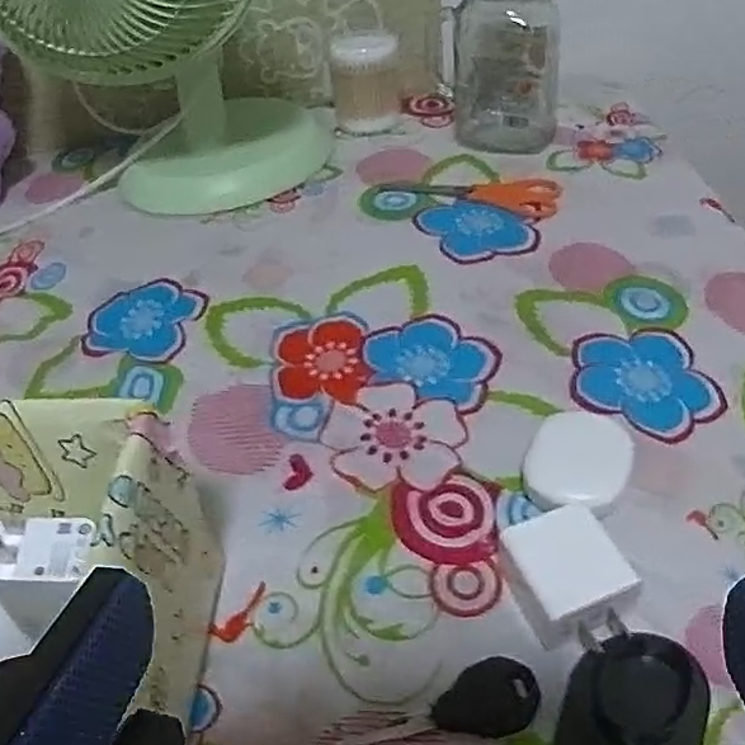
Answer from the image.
I need the width of the white charger block seen at (x=565, y=570).
About 1.7 inches across.

How far does the camera sit from the white charger block seen at (x=565, y=570)?
It's about 11.0 inches away.

